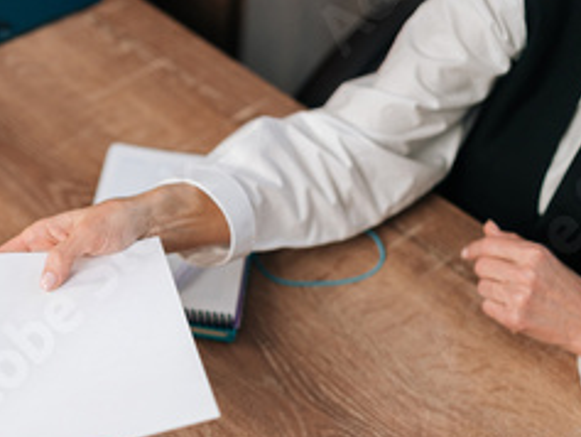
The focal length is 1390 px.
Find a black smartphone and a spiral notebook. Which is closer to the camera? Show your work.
Black smartphone: pixel (30, 6), depth ≈ 132.5 cm
Spiral notebook: pixel (189, 278), depth ≈ 107.7 cm
Depths: 107.7 < 132.5
Answer: spiral notebook
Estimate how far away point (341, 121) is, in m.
1.14
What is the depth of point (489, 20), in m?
1.09
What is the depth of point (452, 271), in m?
1.10
